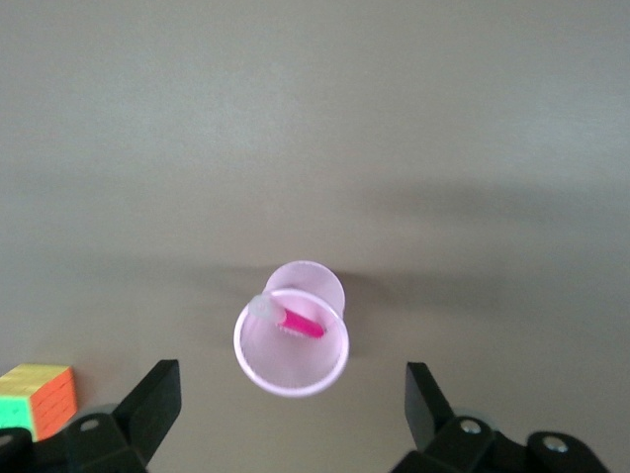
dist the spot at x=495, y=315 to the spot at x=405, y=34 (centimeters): 27.9
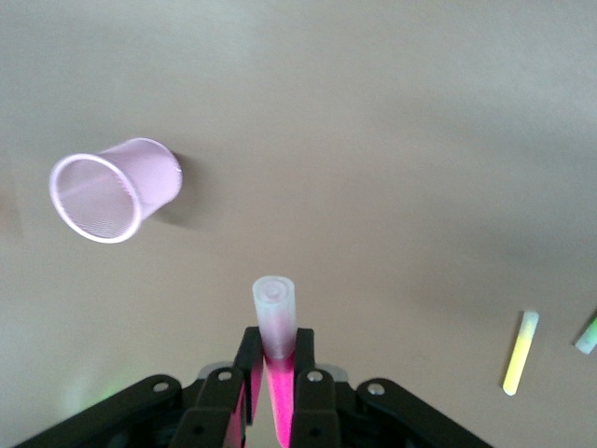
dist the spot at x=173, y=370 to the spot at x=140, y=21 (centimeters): 48.0
